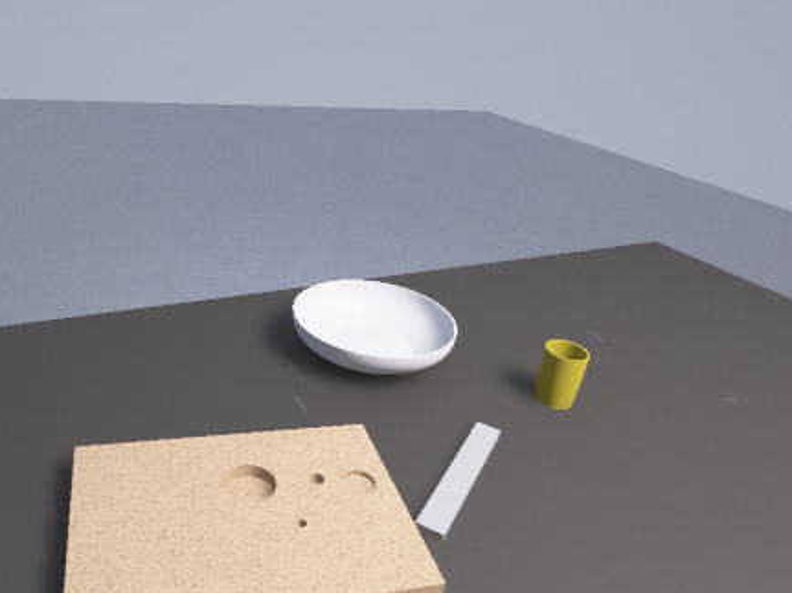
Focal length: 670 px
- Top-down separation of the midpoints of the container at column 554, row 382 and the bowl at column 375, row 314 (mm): 176
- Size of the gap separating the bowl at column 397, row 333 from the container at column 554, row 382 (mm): 79
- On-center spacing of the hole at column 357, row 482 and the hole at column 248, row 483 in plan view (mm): 73
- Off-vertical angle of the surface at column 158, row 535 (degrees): 90
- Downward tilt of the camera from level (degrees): 25
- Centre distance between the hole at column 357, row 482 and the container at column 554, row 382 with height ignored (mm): 248
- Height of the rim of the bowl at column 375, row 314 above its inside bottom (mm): 35
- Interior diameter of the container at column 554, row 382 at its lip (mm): 35
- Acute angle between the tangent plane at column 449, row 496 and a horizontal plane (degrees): 1
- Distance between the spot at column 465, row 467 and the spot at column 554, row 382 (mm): 140
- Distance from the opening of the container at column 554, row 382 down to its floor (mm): 49
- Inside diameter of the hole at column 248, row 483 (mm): 36
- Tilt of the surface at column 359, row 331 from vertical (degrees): 87
